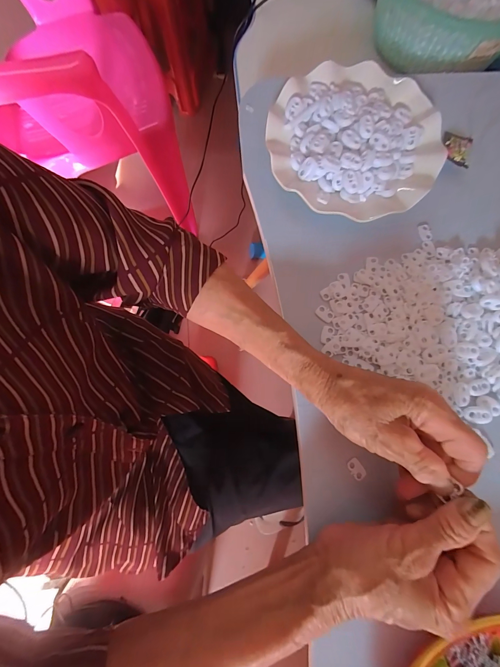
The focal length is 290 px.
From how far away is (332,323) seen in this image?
0.943ft

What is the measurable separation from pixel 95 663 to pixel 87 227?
31.2 centimetres

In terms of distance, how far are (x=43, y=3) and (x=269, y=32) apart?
2.569 feet

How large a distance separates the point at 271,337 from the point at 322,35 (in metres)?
0.590

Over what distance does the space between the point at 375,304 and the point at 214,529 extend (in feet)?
1.148

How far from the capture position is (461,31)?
351 millimetres

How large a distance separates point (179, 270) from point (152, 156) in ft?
2.005

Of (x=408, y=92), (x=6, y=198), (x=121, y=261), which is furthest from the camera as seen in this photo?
(x=408, y=92)

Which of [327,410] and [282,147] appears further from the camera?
[282,147]

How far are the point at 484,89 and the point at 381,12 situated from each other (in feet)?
0.657

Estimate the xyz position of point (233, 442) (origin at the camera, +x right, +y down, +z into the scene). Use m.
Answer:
(-0.022, 0.150, 0.401)

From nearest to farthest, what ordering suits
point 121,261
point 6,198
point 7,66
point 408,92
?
point 6,198 → point 121,261 → point 408,92 → point 7,66

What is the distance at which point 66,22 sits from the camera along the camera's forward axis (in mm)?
824

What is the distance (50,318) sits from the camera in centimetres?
23.0

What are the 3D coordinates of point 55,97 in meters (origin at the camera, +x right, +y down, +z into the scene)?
(-0.384, -0.465, 0.577)

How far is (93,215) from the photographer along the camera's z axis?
0.232 metres

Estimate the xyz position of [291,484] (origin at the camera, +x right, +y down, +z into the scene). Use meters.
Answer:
(0.055, 0.202, 0.392)

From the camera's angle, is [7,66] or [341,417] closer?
[341,417]

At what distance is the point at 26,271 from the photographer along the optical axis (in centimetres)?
20.2

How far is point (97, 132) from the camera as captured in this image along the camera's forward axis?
64.0 cm

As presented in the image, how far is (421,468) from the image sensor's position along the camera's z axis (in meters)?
0.194

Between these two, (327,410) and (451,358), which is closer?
(327,410)

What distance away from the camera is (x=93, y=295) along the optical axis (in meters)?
0.262
